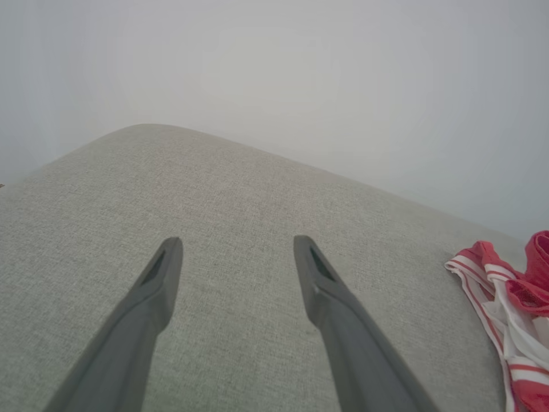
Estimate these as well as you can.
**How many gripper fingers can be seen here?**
There are two gripper fingers.

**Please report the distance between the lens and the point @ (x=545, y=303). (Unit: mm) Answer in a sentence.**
That's 231 millimetres.

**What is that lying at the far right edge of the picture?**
crumpled red and white fabric

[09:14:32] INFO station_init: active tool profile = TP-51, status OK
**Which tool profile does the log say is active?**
The active tool profile is TP-51.

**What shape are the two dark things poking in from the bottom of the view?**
long and tapered

